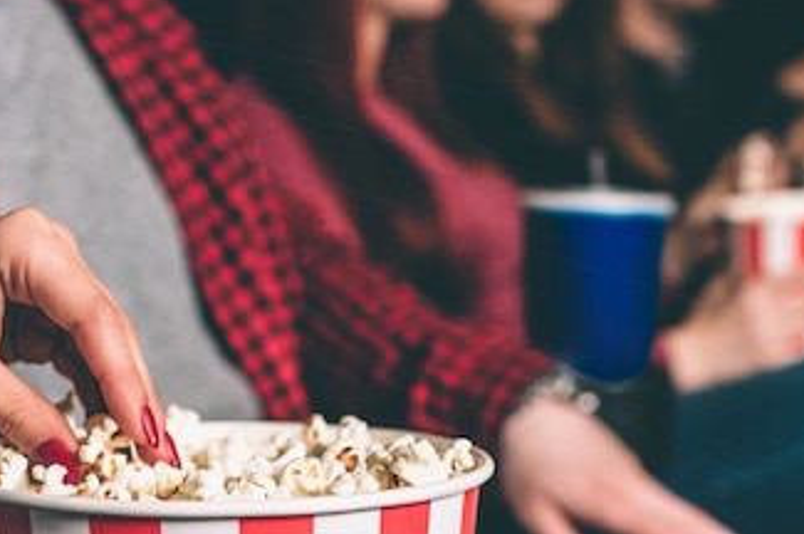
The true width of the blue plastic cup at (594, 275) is 9 cm.
